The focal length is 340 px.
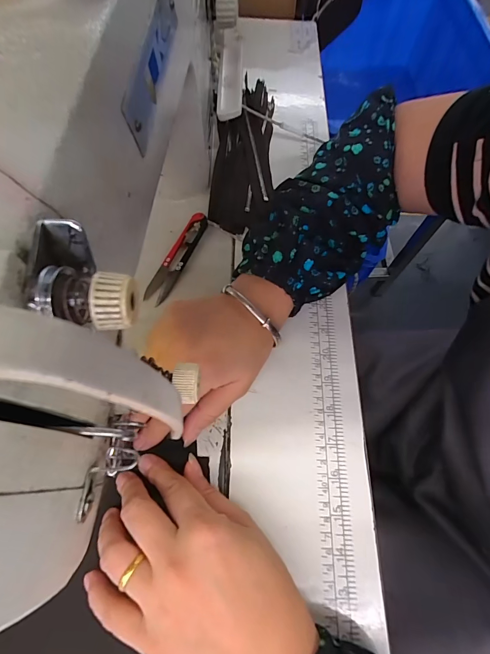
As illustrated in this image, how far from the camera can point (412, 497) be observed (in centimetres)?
38.7

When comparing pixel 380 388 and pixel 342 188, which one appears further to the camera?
pixel 380 388

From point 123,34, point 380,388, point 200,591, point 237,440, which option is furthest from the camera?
point 380,388

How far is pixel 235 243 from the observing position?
352 millimetres

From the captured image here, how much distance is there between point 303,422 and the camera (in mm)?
285

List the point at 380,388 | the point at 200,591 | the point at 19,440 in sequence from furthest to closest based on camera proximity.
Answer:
the point at 380,388 → the point at 200,591 → the point at 19,440

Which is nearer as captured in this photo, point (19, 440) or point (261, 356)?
point (19, 440)

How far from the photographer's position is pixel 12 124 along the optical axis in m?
0.096

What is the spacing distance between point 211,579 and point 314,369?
173 millimetres

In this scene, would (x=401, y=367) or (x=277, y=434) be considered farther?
(x=401, y=367)

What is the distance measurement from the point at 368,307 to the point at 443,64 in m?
0.663

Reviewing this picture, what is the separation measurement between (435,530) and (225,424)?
25.8 cm

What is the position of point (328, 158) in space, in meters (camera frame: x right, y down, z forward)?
(0.077, -0.154, 0.312)

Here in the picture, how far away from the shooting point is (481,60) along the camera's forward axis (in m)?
0.851

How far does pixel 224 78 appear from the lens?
0.346 metres

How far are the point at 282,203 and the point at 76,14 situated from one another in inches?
7.67

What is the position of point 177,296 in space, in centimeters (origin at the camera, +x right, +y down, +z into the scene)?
(-6.4, -2.9, 32.4)

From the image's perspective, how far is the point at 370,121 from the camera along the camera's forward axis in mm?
301

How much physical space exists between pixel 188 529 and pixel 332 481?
0.123 metres

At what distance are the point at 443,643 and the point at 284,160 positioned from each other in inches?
20.41

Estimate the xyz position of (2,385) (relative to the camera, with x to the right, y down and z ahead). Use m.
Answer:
(-0.059, 0.014, 0.082)

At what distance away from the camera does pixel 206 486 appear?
0.248 m

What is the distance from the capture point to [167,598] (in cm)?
18.3
